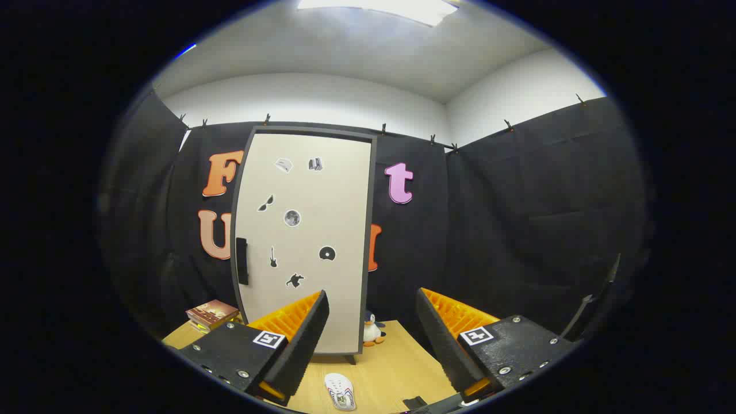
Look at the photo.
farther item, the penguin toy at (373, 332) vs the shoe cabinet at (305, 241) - The penguin toy
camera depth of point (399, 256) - 116 cm
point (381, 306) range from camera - 109 cm
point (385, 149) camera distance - 123 cm
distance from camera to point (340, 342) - 45 cm
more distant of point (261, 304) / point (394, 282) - Point (394, 282)
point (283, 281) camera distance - 43 cm
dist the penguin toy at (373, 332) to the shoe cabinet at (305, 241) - 56 cm
